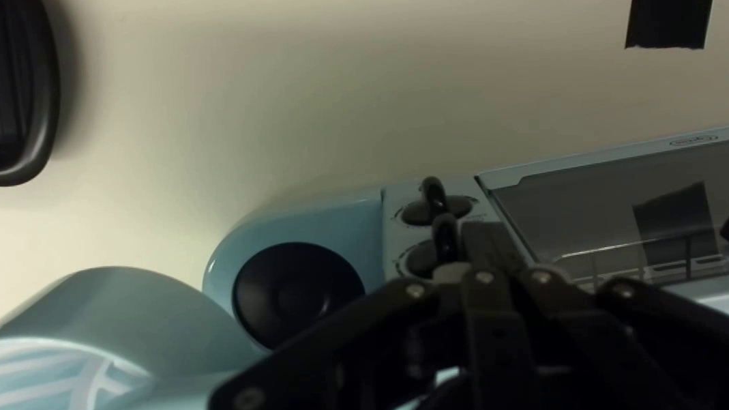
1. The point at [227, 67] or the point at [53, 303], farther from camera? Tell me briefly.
The point at [227, 67], I'd say.
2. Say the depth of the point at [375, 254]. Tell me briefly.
About 34.5 centimetres from the camera.
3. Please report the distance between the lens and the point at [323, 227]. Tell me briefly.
34.4 centimetres or so.
